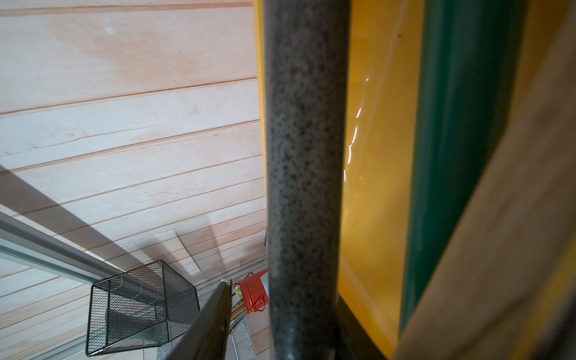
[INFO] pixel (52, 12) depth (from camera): 14.9 centimetres
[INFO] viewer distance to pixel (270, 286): 6.4 centimetres
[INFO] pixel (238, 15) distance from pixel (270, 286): 24.1 centimetres
